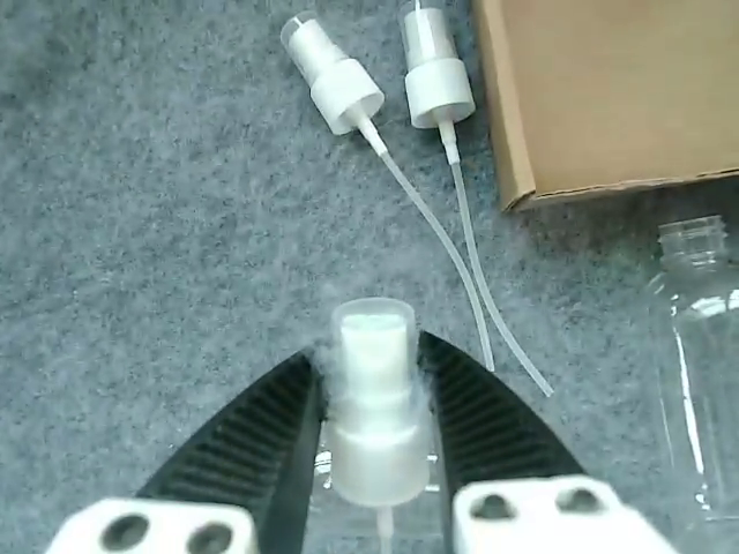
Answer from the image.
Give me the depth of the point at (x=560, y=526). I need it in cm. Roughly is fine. 7 centimetres.
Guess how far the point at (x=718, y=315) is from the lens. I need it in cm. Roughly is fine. 19 centimetres.
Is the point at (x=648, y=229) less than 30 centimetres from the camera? Yes.
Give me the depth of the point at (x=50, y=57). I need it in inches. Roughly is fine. 9 inches.
